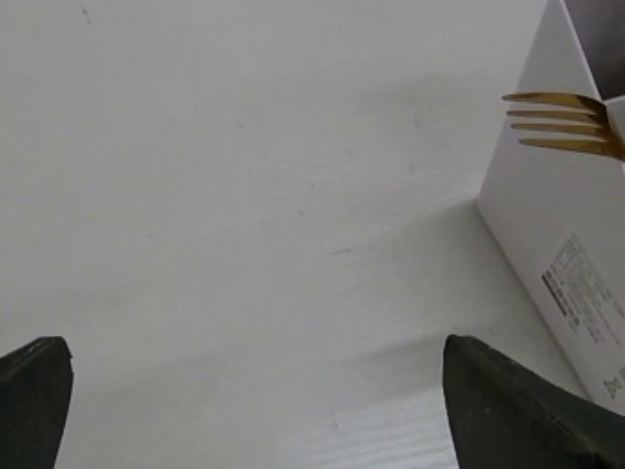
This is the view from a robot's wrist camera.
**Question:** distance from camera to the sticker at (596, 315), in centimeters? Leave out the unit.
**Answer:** 29.6

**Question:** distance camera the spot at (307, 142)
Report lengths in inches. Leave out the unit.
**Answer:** 15.5

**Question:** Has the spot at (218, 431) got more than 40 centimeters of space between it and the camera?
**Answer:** No

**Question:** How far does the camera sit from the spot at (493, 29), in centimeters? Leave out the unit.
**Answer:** 45.3

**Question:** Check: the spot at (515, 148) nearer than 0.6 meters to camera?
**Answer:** Yes

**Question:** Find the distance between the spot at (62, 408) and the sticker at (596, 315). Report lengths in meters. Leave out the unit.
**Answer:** 0.228

